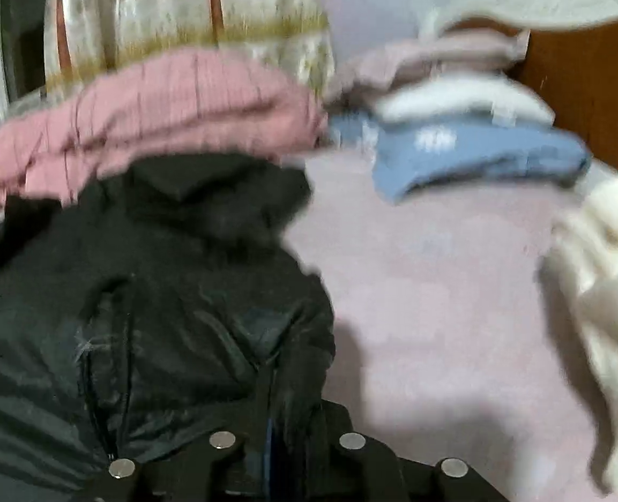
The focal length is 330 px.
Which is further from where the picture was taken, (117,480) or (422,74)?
(422,74)

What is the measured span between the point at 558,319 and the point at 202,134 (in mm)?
591

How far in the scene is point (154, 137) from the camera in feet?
1.78

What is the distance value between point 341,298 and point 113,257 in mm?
245

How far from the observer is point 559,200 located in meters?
0.42

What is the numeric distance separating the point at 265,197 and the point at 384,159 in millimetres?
234

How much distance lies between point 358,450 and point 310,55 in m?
1.31

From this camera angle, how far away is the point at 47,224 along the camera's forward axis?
445 mm

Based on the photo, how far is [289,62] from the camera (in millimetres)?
1100

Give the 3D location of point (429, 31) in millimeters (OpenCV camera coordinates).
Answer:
(474, -875, 1018)

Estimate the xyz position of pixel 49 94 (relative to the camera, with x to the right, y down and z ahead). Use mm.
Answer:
(-1062, -715, 947)

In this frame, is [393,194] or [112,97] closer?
[393,194]

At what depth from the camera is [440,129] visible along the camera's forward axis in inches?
18.63

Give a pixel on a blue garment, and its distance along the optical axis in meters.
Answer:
[467,155], 0.430 meters

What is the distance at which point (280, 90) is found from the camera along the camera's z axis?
1.949ft

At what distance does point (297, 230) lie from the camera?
1.207ft

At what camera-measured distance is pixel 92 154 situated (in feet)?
1.82

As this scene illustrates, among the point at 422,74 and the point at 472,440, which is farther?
the point at 422,74
